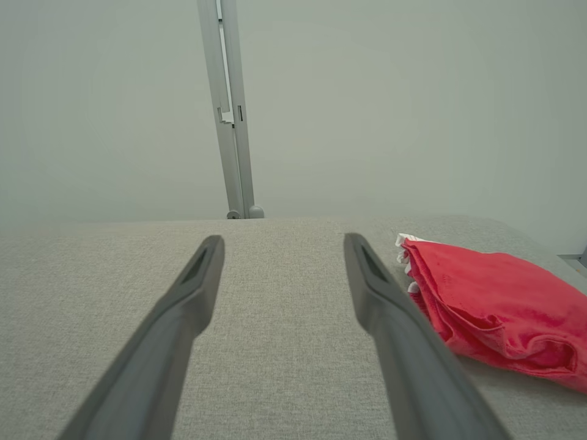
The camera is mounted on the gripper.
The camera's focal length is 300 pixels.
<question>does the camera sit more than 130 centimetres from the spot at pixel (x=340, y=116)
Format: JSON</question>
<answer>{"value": false}</answer>
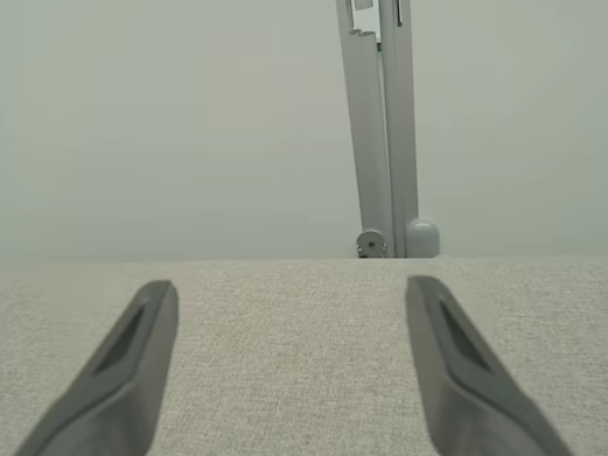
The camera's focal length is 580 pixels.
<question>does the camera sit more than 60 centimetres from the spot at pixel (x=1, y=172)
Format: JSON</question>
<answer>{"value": true}</answer>
